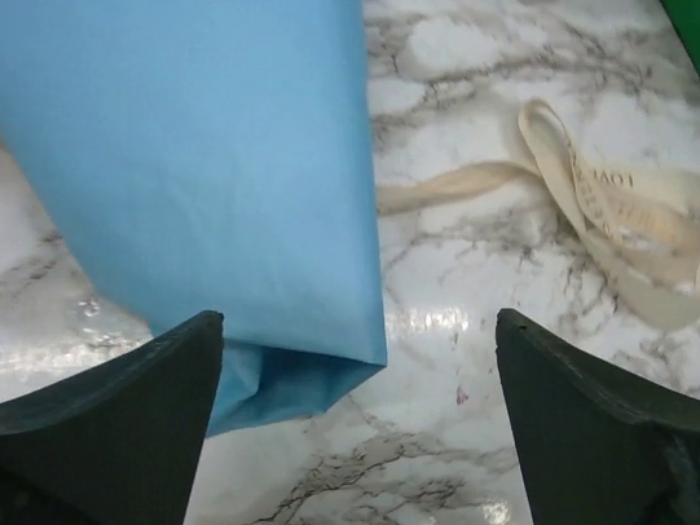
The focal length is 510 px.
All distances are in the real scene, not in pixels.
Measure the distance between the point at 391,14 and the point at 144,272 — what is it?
0.763 feet

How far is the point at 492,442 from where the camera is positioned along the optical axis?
0.263 metres

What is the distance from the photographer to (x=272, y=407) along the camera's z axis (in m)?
0.234

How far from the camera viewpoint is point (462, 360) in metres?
0.273

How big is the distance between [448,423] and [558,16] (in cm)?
29.9

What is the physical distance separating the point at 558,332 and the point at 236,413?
0.600 ft

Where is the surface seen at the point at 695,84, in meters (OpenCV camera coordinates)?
(0.261, -0.135, 0.365)

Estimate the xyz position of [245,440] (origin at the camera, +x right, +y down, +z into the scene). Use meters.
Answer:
(-0.049, 0.084, 0.244)

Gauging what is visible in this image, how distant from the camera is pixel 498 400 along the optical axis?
270 mm

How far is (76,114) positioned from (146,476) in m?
0.170

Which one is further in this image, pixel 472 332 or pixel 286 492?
pixel 472 332

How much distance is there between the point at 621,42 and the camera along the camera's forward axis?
36.3 centimetres

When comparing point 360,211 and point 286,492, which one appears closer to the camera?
point 360,211

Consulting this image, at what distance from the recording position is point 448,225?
294mm

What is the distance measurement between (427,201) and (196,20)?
5.96 inches

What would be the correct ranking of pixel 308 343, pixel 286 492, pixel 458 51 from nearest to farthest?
pixel 308 343 < pixel 286 492 < pixel 458 51

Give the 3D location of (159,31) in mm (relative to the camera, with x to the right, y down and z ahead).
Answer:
(-82, -100, 223)

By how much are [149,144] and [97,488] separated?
6.24 inches

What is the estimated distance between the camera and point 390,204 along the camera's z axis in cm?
29.1

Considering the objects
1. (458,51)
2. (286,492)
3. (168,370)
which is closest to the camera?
(168,370)

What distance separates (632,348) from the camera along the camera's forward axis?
0.293 m

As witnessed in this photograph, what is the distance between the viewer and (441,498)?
0.251 meters

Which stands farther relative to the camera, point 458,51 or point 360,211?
point 458,51
